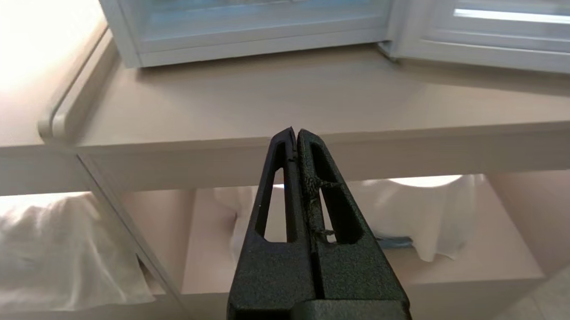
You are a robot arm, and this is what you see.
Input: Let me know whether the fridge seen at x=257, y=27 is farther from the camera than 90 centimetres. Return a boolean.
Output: False
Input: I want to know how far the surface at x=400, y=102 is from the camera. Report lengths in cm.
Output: 41.5
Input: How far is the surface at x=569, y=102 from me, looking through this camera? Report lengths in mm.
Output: 413
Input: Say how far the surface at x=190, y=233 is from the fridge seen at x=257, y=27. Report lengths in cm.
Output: 57.4
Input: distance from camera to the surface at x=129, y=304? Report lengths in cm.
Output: 74.2
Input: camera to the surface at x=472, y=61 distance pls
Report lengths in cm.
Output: 42.4
